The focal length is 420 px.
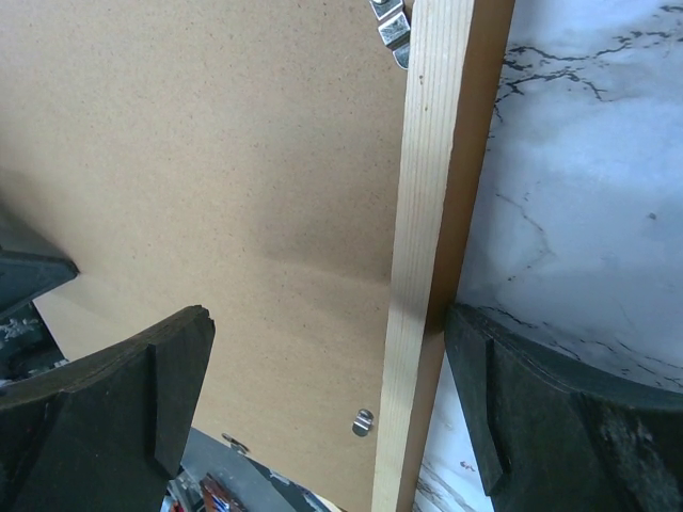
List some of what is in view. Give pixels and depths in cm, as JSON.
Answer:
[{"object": "board", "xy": [213, 161], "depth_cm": 16.3}]

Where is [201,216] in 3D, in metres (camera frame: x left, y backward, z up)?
(0.063, -0.183, 0.019)

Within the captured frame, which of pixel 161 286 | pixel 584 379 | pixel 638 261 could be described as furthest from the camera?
pixel 161 286

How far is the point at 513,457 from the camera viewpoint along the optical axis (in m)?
0.09

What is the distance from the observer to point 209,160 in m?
0.16

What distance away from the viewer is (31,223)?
0.29 m

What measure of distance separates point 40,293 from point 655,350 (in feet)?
1.03

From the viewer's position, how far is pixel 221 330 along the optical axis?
0.739ft

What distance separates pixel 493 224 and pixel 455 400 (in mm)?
85

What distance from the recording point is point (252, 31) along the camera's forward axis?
0.422 feet

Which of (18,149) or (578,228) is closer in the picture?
(578,228)

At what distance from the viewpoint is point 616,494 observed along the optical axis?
61 millimetres

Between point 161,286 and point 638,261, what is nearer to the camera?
point 638,261

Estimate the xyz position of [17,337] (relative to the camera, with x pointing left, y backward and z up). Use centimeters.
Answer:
(33.4, -42.3, -8.1)

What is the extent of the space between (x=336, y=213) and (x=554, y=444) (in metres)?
0.10

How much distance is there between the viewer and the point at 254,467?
44.1 cm

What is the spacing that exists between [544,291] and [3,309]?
30.1cm

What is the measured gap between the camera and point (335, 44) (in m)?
0.12
